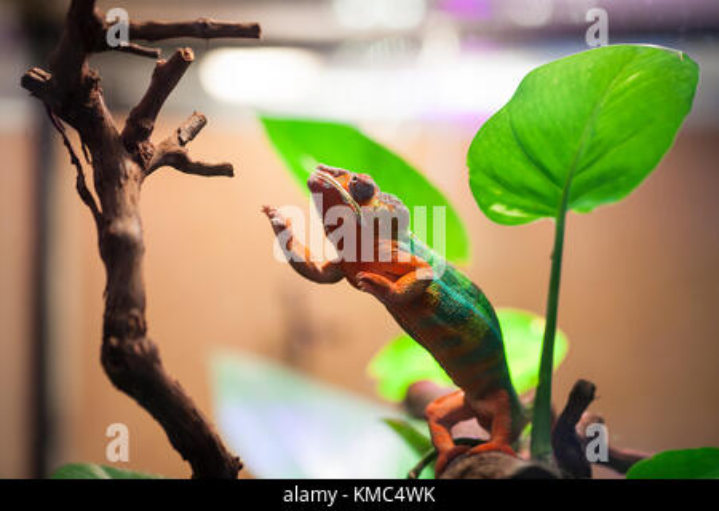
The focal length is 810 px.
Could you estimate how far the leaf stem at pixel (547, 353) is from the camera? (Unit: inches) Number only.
18.3
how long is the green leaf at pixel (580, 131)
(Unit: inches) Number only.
5.4
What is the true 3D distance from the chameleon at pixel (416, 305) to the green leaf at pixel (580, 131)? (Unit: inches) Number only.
5.1
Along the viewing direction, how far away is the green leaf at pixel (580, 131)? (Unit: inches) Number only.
17.0
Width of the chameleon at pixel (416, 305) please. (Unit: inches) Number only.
1.7
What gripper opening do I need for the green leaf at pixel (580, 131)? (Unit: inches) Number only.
3.2
